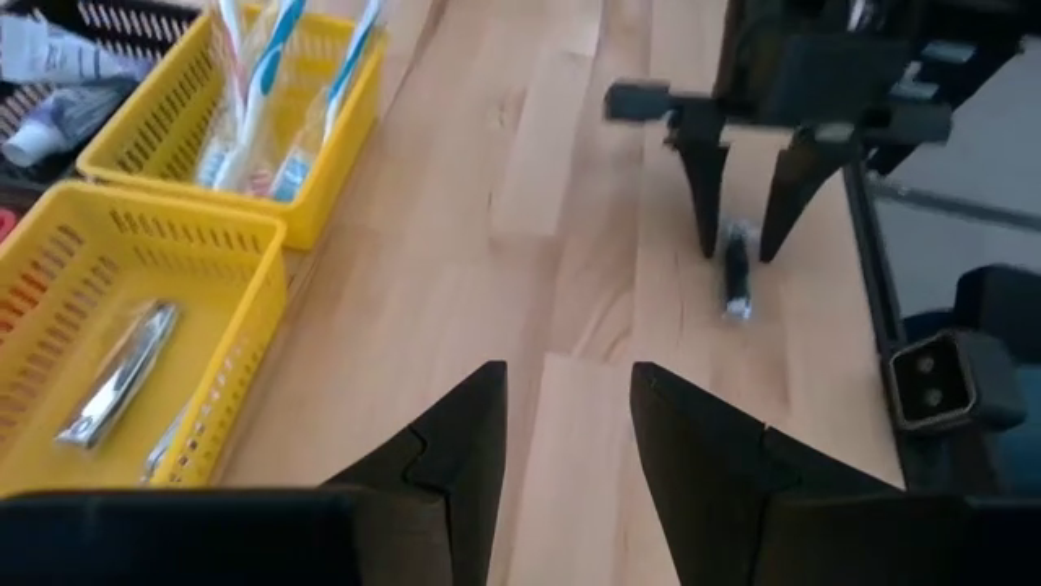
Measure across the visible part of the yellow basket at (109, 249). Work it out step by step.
True size ~ 12.9 cm
Edges: (142, 196), (142, 474)
Size in the image = 474 - 196 = 278 px
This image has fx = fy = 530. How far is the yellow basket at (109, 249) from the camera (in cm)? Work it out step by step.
Depth = focal length * true size / size in the image = 530 * 12.9 / 278 = 24.6 cm
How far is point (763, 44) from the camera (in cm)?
25.4
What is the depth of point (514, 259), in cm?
32.0
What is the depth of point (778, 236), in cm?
31.6
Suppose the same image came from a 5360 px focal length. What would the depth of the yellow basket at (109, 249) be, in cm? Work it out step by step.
Depth = focal length * true size / size in the image = 5360 * 12.9 / 278 = 248.7 cm
